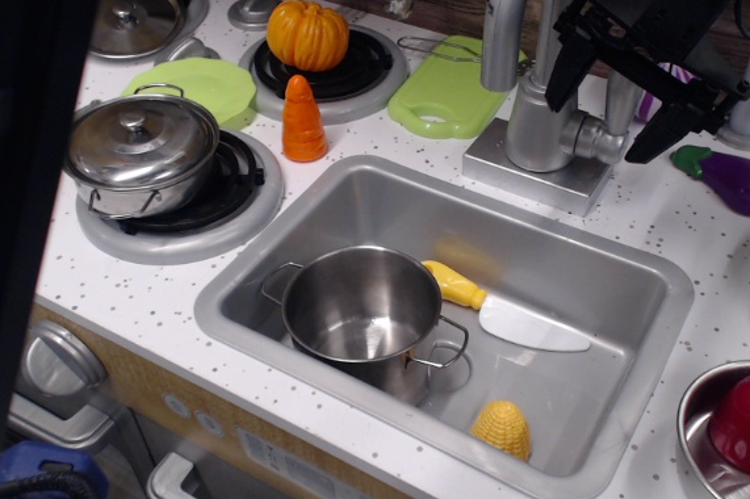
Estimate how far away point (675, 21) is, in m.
0.379
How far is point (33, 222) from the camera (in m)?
0.157
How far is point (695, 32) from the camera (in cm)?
37.8
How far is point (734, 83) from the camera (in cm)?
39.5
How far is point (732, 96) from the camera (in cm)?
39.9
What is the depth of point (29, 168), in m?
0.150
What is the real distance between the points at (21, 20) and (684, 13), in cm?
31.7
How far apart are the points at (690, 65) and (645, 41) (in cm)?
2.5
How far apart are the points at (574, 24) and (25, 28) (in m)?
0.324
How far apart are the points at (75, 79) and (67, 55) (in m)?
0.005
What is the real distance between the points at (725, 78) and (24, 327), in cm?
34.4
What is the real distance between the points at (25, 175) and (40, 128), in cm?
1.0
